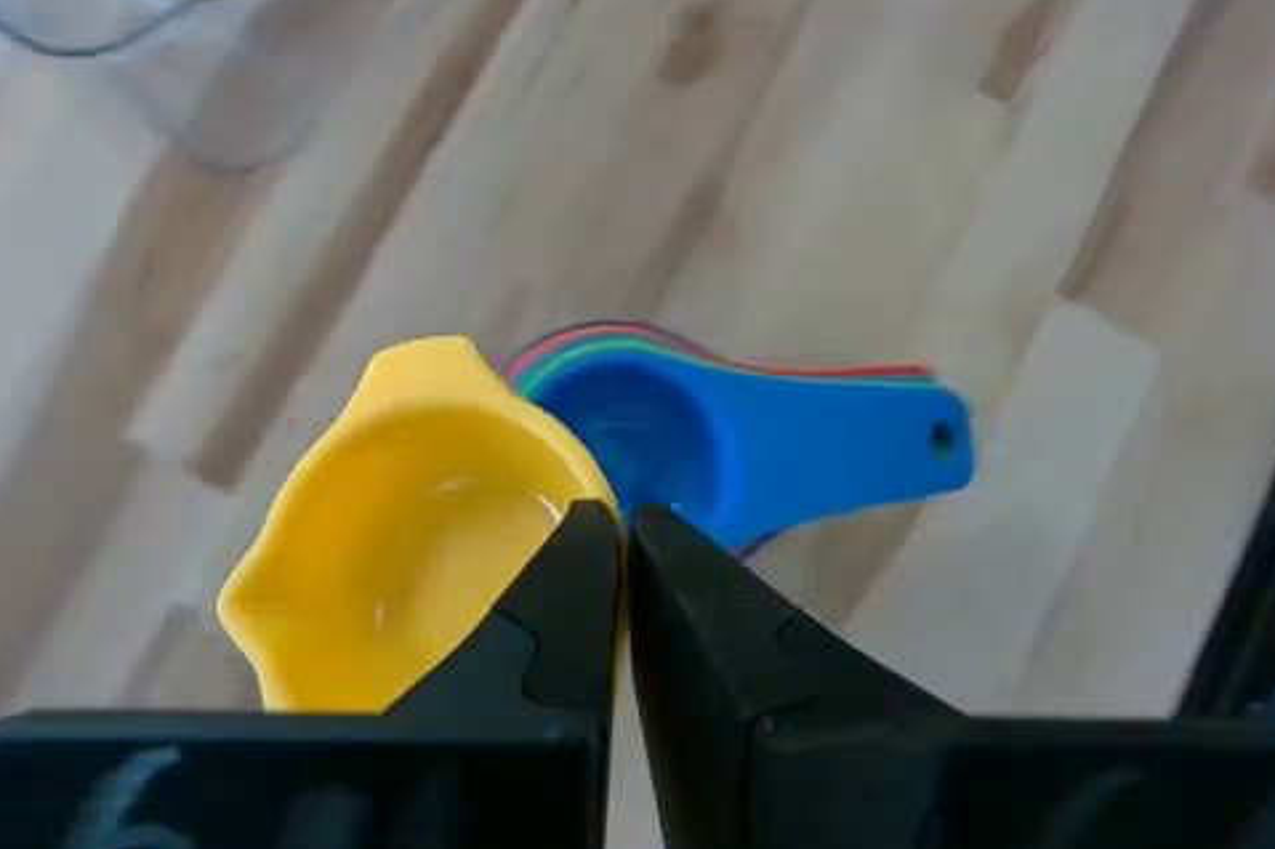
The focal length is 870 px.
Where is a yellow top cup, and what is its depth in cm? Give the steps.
Position in the image: (440, 477)
Endpoints: (243, 649), (529, 406)
Size in pixels = sqrt((529 - 243)**2 + (649 - 406)**2) = 375 px
True size ~ 5.3 cm
Distance = focal length * true size / size in pixels = 870 * 5.3 / 375 = 12.3 cm
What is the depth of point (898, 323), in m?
0.31
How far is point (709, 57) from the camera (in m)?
0.32
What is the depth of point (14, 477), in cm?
29.7
